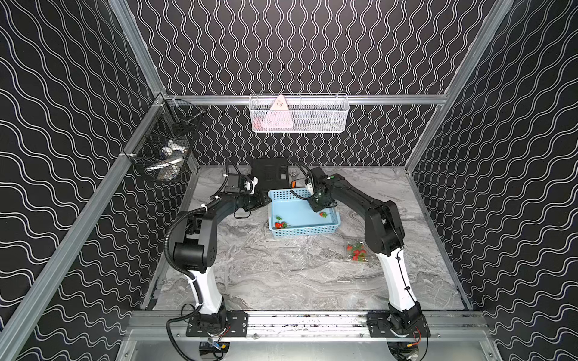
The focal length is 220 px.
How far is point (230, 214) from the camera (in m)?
0.711
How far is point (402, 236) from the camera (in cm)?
62.1
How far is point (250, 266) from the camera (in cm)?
88.6
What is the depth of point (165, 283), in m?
0.845
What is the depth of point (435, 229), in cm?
104.3
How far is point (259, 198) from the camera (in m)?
0.866
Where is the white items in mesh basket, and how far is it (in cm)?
(171, 155), 86.6 cm
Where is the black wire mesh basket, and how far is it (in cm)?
(161, 152), 85.1 cm
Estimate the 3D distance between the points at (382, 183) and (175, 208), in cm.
103.4
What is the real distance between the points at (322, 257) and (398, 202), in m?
0.476
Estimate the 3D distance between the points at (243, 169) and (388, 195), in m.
0.762
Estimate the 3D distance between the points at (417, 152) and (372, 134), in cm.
25.6
